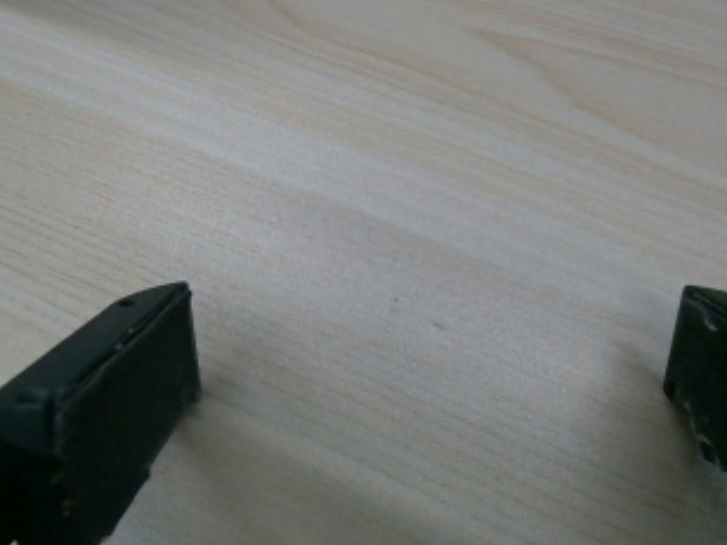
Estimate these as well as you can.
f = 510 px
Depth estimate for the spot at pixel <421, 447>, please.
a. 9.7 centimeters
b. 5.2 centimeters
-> a
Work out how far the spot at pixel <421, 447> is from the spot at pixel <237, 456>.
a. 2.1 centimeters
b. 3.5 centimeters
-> b
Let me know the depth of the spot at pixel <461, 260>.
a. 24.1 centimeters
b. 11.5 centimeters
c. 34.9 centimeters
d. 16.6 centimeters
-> b
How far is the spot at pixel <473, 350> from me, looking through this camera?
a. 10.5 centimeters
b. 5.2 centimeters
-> a
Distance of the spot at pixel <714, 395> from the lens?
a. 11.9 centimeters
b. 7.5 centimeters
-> b
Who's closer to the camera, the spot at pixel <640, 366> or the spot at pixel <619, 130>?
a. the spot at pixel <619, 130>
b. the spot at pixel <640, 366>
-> b
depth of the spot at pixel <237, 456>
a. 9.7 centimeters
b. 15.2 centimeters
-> a
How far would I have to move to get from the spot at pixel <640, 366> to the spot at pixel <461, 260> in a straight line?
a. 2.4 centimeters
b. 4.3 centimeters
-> b
